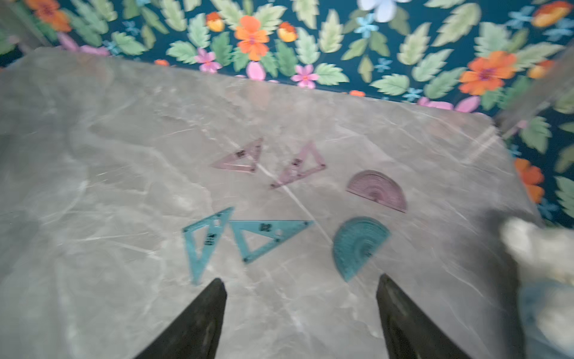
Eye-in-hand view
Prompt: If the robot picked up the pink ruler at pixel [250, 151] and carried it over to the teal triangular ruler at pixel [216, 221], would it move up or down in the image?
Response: down

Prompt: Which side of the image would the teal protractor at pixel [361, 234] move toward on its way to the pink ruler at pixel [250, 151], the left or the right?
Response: left

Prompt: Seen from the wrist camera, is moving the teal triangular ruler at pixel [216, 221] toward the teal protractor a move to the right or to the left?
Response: right

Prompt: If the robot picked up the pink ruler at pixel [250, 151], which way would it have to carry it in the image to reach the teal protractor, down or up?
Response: down

